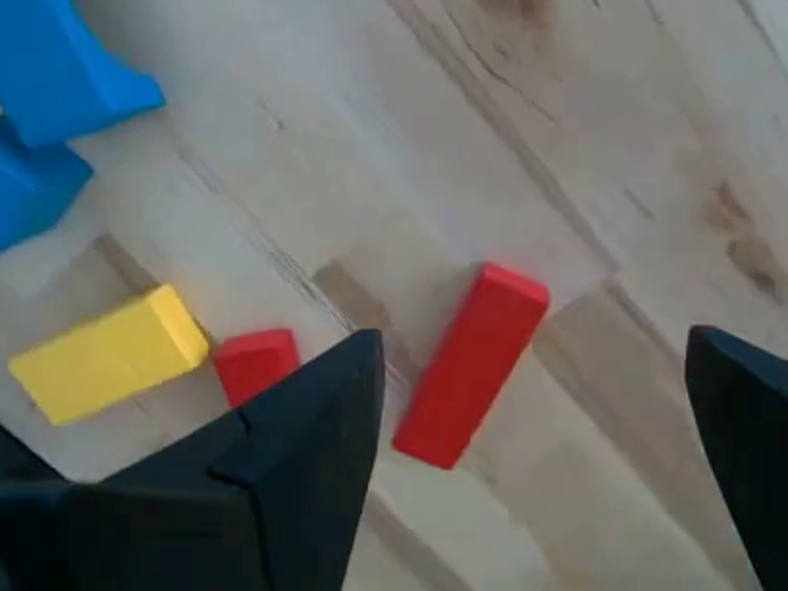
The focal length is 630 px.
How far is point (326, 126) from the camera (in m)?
0.202
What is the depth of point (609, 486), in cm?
24.5
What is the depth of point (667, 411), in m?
0.234
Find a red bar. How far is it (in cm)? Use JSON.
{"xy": [471, 366], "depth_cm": 21.6}
